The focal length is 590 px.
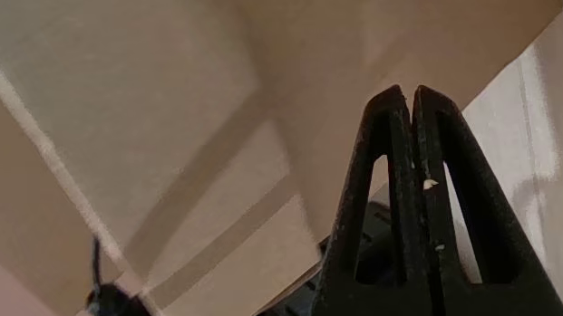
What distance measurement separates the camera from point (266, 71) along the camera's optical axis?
13.0 cm

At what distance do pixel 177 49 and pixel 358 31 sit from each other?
4.4cm

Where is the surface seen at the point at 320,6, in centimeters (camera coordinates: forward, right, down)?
(13.3, 0.9, -3.5)

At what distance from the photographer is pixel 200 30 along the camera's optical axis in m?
0.121

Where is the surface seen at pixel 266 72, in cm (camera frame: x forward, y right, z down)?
(13.0, -0.3, -1.9)

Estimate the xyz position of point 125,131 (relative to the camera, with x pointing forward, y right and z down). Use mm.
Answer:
(120, -30, -5)

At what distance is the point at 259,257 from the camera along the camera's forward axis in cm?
14.9

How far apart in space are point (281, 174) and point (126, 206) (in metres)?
0.036

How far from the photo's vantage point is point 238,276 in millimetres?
149

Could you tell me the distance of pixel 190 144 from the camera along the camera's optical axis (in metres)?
0.126

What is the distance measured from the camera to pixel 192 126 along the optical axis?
0.410 feet

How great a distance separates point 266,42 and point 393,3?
37mm

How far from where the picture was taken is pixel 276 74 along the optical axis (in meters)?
0.131

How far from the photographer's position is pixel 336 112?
0.466ft

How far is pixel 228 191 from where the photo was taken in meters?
0.135
